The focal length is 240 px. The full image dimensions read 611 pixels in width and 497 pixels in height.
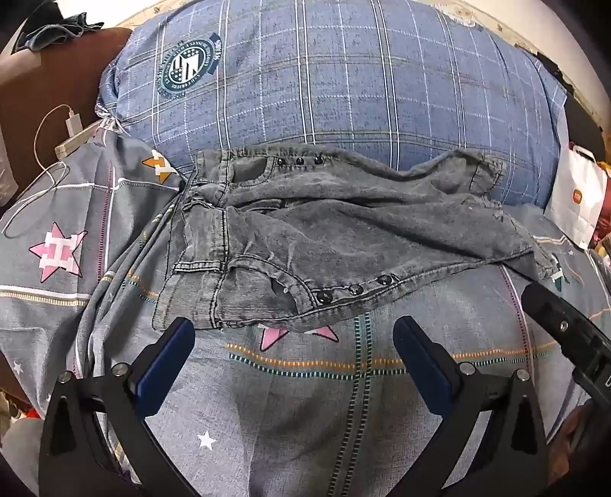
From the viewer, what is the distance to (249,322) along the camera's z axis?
19.1 cm

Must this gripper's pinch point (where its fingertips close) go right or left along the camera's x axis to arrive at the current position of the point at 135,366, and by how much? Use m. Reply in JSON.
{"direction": "left", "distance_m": 0.060}

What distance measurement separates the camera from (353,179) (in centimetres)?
38.4

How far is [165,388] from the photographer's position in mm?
71

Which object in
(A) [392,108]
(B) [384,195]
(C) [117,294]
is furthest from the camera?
(A) [392,108]

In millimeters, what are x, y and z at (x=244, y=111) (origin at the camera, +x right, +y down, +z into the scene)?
(-94, -252, 366)

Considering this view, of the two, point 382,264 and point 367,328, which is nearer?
point 367,328

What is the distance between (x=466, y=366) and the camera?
6.0cm

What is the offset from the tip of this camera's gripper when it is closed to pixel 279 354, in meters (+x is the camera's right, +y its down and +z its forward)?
(-0.014, 0.051, 0.050)

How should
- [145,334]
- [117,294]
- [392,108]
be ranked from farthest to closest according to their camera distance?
[392,108], [117,294], [145,334]

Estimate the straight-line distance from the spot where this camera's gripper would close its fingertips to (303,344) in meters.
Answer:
0.072

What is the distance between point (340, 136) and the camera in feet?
1.236

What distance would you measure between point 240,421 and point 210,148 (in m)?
0.428

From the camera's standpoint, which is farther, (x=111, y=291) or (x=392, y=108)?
(x=392, y=108)

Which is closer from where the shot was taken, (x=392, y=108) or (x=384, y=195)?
(x=384, y=195)

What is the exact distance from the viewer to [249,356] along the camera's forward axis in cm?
17.8

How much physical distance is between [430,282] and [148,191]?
44.7 centimetres

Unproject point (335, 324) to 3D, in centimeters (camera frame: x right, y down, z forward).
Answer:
(3.4, 6.5, 19.8)

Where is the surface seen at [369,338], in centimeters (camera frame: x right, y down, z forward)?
(6.4, 7.6, 18.7)

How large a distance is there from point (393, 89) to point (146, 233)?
1.605ft

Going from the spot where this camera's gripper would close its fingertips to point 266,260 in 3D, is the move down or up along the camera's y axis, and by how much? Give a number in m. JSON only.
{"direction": "up", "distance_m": 0.025}

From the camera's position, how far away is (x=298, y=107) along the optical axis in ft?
1.179

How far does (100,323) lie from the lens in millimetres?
172

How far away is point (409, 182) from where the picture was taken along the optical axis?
368mm

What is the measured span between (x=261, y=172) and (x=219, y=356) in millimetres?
312

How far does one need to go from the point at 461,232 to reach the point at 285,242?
20.8cm

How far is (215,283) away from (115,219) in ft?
0.773
